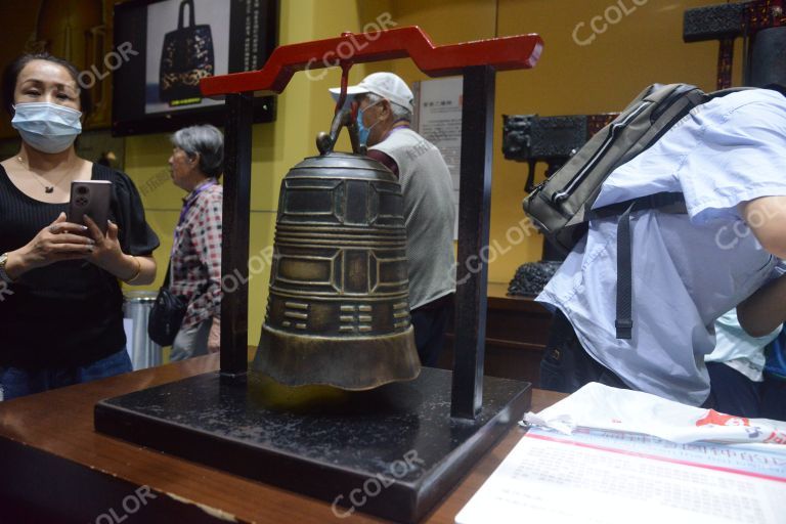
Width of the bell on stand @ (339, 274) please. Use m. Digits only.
0.22
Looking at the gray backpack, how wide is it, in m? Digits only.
0.23
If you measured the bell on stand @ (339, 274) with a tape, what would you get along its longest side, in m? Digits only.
0.44
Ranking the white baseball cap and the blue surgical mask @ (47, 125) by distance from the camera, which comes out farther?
white baseball cap
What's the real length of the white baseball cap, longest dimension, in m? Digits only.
0.23
